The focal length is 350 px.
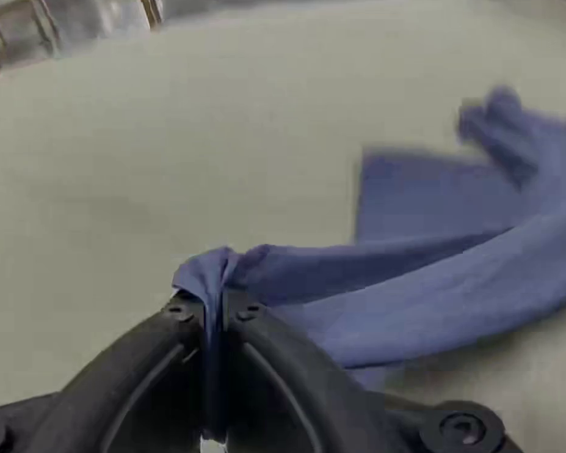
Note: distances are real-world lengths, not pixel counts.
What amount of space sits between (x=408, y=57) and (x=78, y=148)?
62.9cm

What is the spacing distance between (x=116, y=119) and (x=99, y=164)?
4.57 inches

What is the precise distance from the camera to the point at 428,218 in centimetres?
36.7

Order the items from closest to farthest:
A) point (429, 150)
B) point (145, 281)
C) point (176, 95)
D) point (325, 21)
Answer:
point (145, 281) < point (429, 150) < point (176, 95) < point (325, 21)

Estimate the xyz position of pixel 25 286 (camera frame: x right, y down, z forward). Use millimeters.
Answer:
(-293, 89, 333)

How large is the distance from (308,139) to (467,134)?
23.6 centimetres

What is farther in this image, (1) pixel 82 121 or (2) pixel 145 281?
(1) pixel 82 121

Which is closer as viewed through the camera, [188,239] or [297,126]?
[188,239]

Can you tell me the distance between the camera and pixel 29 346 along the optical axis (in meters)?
0.290

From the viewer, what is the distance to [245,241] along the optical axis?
37.4cm

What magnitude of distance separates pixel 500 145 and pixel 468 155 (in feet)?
0.162

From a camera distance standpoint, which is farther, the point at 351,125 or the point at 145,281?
the point at 351,125

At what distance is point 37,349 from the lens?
28.9 cm

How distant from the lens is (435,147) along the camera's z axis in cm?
44.7

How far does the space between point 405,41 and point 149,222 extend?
2.042 ft

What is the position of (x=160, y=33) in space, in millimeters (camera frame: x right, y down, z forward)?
(-308, -493, 753)

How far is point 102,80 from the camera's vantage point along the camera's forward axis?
0.621 meters

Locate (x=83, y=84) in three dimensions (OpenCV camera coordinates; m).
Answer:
(-0.429, -0.294, 0.615)

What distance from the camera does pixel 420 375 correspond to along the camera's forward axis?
281mm

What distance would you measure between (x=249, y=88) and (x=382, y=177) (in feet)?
0.948

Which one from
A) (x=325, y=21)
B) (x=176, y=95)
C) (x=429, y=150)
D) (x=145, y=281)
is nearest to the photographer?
(x=145, y=281)

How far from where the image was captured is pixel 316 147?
46.0 cm

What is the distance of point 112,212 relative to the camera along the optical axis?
0.402 m
